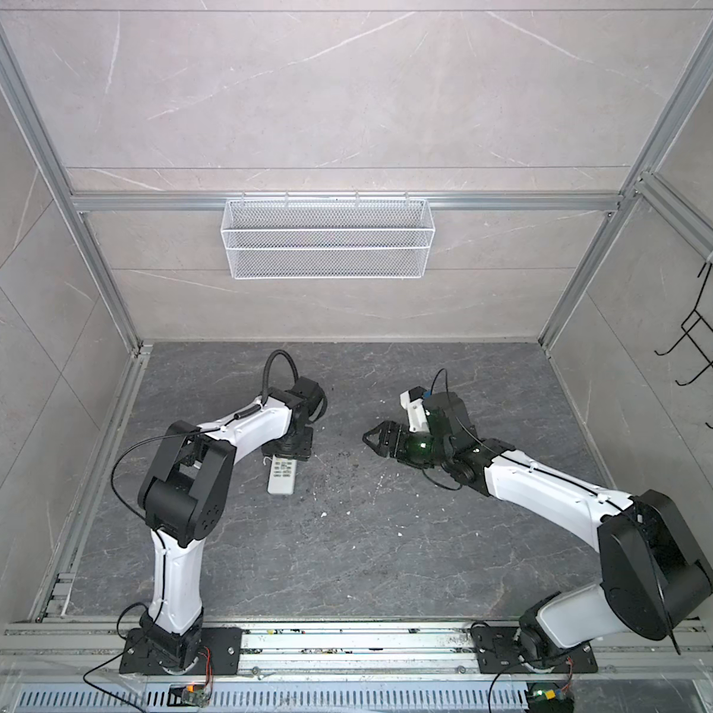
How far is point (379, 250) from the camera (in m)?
0.896
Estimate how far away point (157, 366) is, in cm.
118.2
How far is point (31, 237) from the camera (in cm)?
83.9
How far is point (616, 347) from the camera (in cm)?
100.3
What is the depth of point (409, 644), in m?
0.768
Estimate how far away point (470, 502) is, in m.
0.933
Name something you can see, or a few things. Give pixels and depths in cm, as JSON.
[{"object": "white wire mesh basket", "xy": [265, 245], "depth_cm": 89.6}, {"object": "aluminium base rail", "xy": [365, 650], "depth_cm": 76.8}]
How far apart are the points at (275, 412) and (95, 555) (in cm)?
51.1
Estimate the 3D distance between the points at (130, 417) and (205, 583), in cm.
46.2
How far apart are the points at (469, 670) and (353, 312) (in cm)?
83.5
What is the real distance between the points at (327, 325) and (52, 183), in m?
0.703
